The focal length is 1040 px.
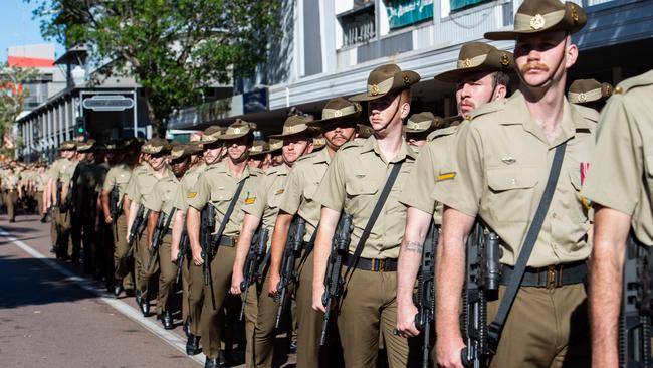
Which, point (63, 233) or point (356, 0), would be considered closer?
point (63, 233)

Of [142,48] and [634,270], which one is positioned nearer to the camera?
[634,270]

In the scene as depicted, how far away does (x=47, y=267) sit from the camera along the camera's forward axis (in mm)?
18391

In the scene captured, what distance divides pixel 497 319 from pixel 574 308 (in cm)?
32

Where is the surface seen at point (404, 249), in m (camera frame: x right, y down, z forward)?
(0.38, 0.32, 5.03)

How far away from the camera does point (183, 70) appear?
27.2 metres

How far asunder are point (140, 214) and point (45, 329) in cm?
232

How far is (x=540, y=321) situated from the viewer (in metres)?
3.94

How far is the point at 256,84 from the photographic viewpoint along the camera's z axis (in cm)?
3503

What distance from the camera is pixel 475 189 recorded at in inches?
156

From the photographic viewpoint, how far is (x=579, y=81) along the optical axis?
7652 millimetres

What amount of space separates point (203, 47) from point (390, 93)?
2206 centimetres

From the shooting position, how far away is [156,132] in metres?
28.9

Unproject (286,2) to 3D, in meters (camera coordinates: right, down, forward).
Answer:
(-1.21, -5.53, 31.81)

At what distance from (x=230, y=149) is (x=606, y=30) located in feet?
20.7

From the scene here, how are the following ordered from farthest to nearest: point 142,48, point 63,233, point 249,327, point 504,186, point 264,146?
point 142,48
point 63,233
point 264,146
point 249,327
point 504,186

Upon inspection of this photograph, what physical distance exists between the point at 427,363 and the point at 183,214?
519 cm

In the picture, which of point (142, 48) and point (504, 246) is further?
point (142, 48)

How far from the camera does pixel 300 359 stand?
22.2ft

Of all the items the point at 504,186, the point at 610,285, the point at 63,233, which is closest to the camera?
the point at 610,285

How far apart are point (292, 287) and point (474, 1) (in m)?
15.0

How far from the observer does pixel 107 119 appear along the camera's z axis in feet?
206

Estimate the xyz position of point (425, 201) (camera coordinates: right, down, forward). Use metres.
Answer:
(0.46, 0.08, 4.86)
